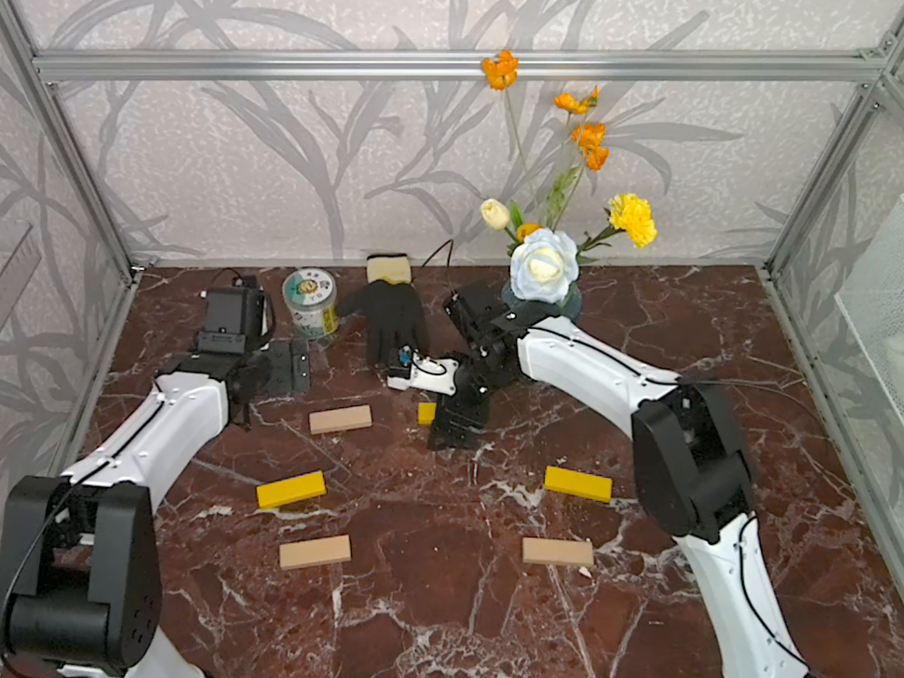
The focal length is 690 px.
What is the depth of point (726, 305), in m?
1.19
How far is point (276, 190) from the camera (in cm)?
115.5
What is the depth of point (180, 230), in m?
1.21
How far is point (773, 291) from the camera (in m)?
1.23
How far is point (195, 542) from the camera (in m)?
0.91
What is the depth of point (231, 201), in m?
1.17
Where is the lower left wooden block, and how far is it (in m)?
(330, 549), 0.895 m
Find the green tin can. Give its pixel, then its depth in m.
(310, 293), 1.084 m
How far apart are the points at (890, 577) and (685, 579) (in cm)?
26.8
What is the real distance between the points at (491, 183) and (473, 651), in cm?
71.1
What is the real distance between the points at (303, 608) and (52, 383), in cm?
53.4
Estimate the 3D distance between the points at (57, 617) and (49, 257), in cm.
74.7
